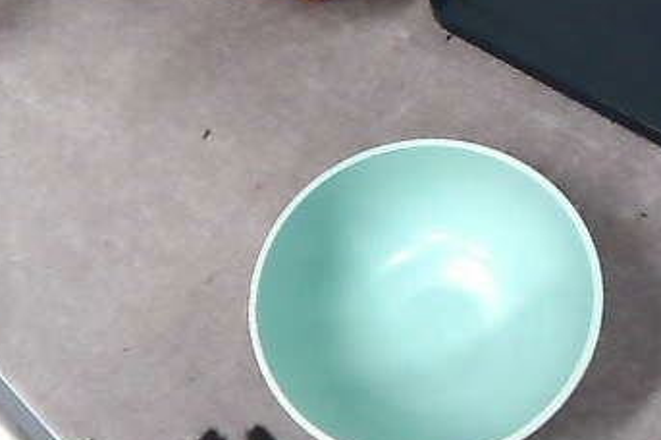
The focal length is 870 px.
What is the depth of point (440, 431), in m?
0.307
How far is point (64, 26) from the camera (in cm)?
48.9
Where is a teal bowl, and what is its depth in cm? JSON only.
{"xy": [428, 280], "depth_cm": 35.0}
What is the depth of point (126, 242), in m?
0.419
